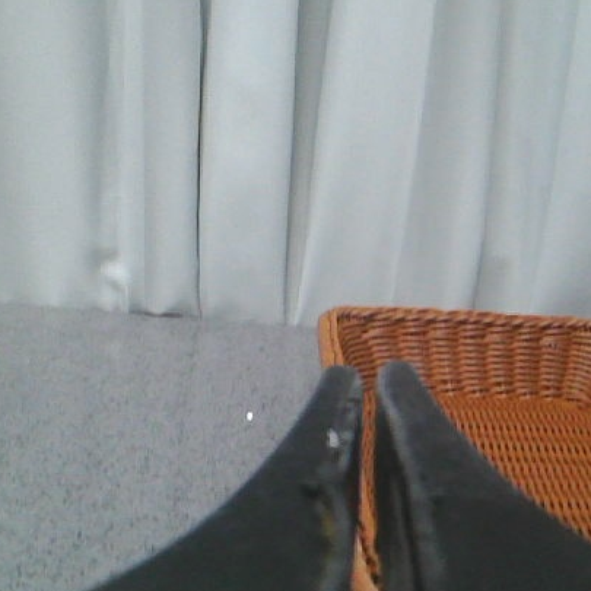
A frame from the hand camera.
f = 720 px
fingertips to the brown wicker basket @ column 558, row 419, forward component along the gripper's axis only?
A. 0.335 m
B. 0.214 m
A.

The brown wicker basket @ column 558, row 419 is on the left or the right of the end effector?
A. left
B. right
B.

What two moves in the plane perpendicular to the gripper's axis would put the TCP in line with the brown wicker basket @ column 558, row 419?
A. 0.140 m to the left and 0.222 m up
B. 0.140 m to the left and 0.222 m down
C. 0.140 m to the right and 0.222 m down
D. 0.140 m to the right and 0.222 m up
C.

